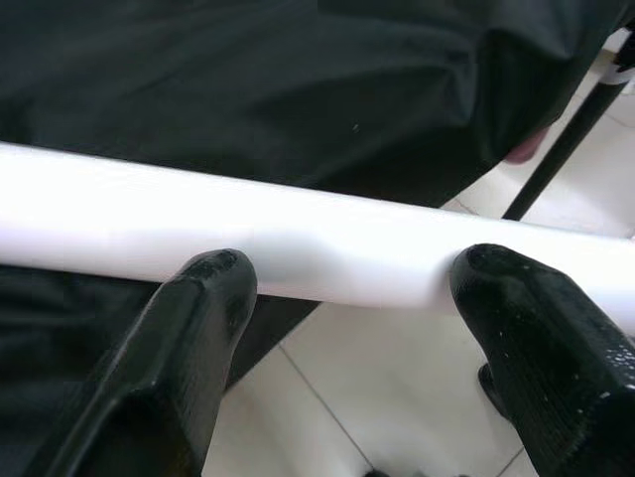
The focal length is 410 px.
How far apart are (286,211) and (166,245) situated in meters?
0.032

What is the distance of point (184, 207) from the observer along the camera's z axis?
0.105 metres

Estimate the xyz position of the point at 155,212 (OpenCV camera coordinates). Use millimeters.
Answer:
(-42, -7, 103)

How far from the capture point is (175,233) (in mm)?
103

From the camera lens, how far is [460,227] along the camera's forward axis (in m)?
0.112

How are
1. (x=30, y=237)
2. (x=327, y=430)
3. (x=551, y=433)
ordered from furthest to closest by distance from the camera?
1. (x=327, y=430)
2. (x=30, y=237)
3. (x=551, y=433)

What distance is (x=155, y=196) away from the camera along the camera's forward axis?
10.5cm

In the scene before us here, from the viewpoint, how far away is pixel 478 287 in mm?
84

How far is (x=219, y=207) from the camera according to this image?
106mm

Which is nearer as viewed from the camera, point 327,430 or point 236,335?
point 236,335

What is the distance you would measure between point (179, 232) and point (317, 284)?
0.039 metres

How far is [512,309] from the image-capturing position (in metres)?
0.072

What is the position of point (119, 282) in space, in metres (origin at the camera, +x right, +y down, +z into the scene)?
(-0.059, 0.013, 0.120)

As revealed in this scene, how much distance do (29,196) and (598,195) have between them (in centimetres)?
103.6

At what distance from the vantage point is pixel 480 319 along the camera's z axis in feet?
0.284

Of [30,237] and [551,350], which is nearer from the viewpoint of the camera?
[551,350]

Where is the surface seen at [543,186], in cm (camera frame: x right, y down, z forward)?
(28.4, -6.6, 51.2)

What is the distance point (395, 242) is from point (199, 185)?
0.054 m

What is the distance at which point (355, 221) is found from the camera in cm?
10.9

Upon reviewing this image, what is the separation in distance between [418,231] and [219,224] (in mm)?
53

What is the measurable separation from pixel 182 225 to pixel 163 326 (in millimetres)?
45

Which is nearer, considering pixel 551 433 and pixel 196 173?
pixel 551 433

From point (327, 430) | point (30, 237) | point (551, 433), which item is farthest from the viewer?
point (327, 430)
